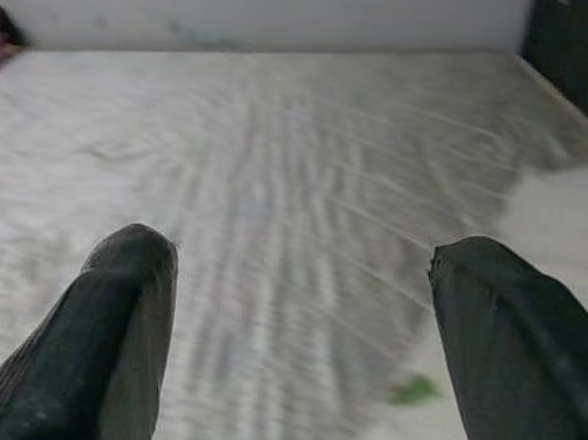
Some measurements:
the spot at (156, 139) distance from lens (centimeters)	96.0
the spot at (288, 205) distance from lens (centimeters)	80.3
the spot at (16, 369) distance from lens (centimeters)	6.1
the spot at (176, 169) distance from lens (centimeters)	87.9
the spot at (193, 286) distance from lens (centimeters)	65.5
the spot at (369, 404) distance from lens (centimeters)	52.9
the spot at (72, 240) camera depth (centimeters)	72.8
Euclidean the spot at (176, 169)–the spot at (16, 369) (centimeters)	83.9
